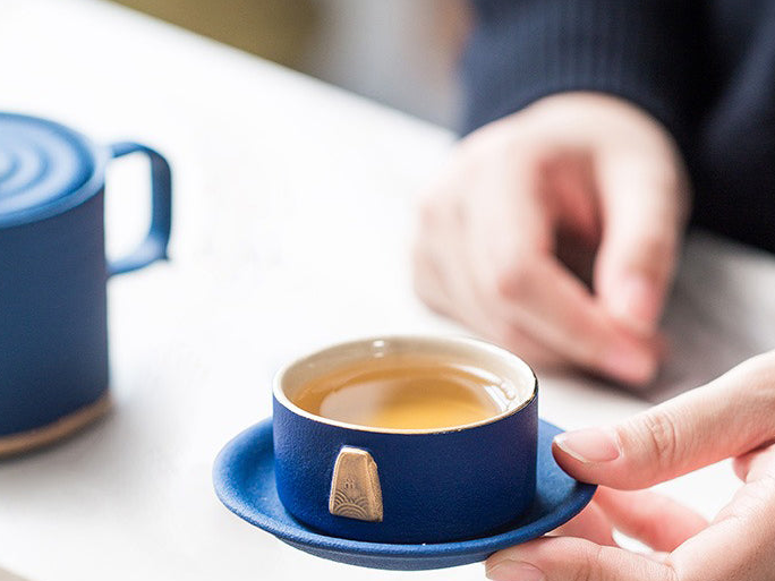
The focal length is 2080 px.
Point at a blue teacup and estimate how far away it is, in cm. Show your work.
Location: (405, 456)
Edge pixels: (273, 441), (536, 447)
Apparent size = √((536 - 273)² + (447 - 441)²) = 263 px
True size ≈ 6.6 cm
Depth = focal length · true size / apparent size = 2080 · 6.6 / 263 = 52.2 cm
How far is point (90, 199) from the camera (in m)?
0.631
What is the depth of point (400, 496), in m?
0.519
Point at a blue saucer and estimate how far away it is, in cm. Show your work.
Location: (267, 511)
Edge pixels: (216, 494), (570, 518)
Apparent size = √((570 - 216)² + (518 - 494)²) = 355 px
True size ≈ 9.1 cm
Depth = focal length · true size / apparent size = 2080 · 9.1 / 355 = 53.3 cm
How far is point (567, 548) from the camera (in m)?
0.513
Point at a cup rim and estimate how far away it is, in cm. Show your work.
Location: (410, 343)
Edge pixels: (272, 382), (535, 375)
Apparent size = √((535 - 272)² + (382 - 375)²) = 263 px
True size ≈ 7.2 cm
Depth = focal length · true size / apparent size = 2080 · 7.2 / 263 = 56.9 cm
